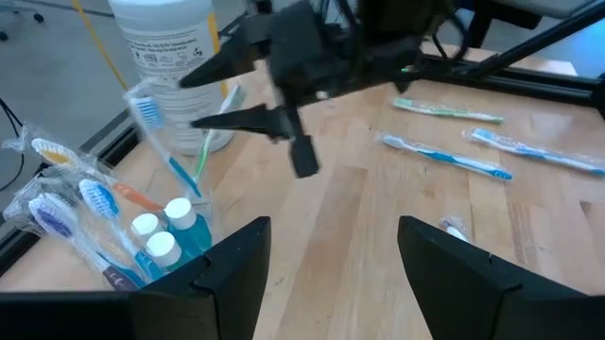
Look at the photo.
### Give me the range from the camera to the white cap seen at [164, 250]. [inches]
approx. 10 in

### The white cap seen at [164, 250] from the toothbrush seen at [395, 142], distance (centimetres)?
approx. 36 cm

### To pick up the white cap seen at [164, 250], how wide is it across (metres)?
approx. 0.03 m

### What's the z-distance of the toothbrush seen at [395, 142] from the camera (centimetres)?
approx. 47 cm

